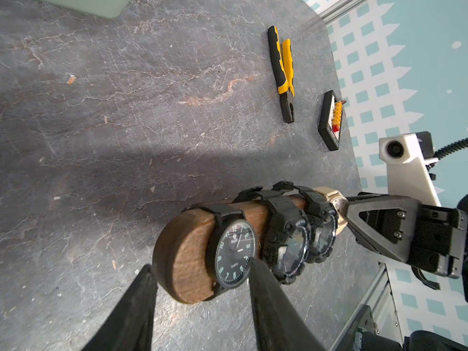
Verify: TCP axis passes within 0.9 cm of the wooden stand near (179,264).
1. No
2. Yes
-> 1.
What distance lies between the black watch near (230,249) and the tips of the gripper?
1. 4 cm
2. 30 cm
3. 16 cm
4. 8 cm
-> 1.
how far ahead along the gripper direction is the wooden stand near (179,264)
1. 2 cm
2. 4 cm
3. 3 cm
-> 1.
